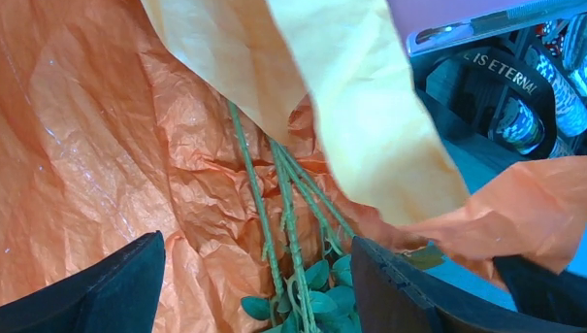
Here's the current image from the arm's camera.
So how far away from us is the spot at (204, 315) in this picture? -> Close to 31.0 cm.
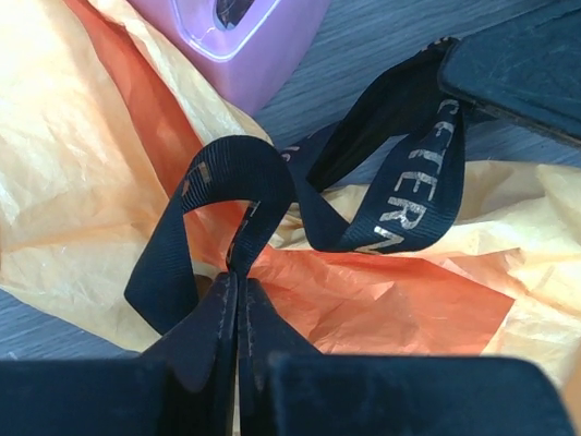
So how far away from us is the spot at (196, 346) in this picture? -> Close to 8.7 cm.
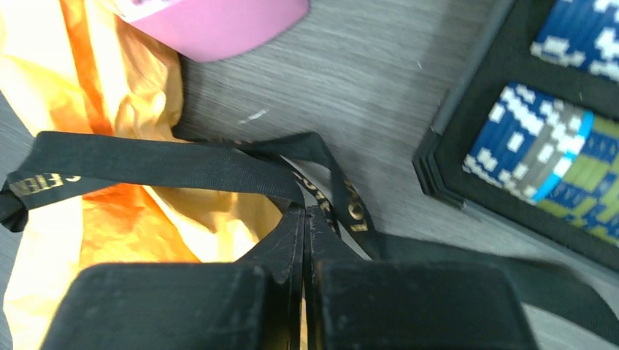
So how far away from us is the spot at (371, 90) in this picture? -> Close to 19.3 cm.
